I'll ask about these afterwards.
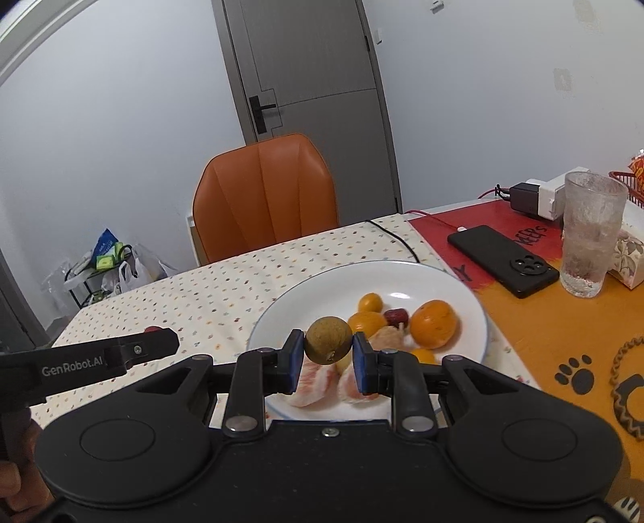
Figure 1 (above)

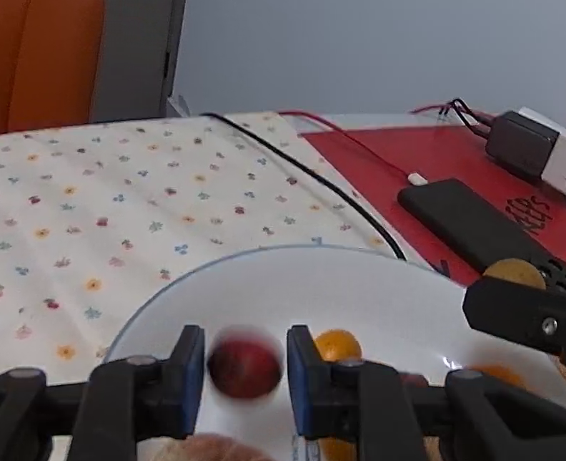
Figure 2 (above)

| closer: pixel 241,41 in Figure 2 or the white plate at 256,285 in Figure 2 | white plate at 256,285 in Figure 2 |
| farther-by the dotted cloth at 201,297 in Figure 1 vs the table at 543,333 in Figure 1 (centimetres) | 20.0 |
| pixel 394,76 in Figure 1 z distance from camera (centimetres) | 139.8 |
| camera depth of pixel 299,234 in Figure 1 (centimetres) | 100.3 |
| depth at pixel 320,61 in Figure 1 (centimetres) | 150.5 |
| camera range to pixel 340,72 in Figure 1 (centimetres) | 155.5 |
